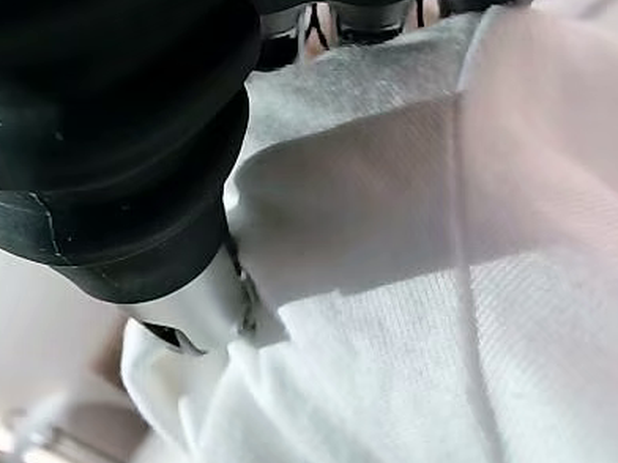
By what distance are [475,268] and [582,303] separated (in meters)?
0.02

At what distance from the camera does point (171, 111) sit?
0.06 metres

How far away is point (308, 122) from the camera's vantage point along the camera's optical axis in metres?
0.10

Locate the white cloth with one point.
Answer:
(492, 361)

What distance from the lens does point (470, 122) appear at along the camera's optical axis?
0.269 feet

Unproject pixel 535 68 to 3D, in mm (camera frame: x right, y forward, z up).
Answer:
(41, 97, 29)

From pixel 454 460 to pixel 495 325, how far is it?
0.080 feet

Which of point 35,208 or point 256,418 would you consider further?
point 256,418

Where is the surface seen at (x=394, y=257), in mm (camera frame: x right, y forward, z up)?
(14, 82, -4)

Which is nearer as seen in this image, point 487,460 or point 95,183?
point 95,183

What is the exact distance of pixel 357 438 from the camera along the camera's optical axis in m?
0.09

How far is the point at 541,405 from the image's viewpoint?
0.256 feet

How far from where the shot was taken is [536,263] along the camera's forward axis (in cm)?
8.0

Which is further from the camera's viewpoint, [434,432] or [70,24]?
[434,432]

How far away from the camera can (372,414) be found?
0.09 meters

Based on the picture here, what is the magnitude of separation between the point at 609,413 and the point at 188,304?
2.70 inches

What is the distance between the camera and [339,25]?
0.10m
